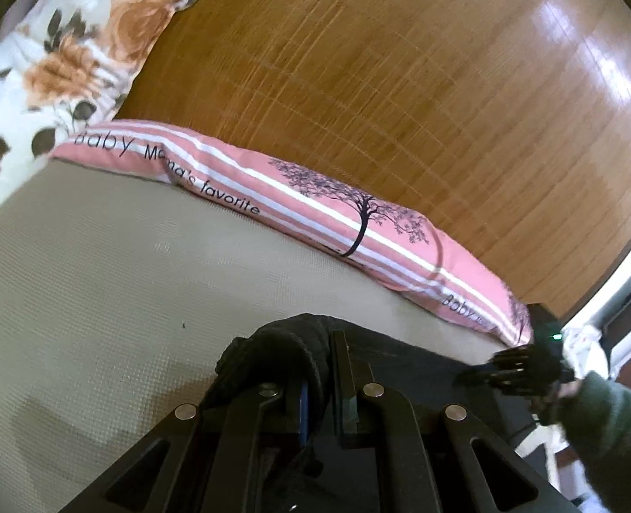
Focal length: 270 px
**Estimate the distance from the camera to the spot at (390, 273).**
36.5 cm.

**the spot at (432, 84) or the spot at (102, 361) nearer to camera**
It looks like the spot at (102, 361) is nearer.

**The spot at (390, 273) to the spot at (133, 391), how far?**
33.0 cm

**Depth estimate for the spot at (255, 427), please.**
Estimated at 5.9 cm.

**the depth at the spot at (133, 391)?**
Roughly 13.3 cm from the viewpoint.

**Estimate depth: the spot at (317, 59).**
The camera is 34.0 cm from the spot at (317, 59).

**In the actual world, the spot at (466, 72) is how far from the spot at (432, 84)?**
Approximately 7.1 cm.

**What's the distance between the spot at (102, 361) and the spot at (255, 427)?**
Somewhere around 15.1 cm.

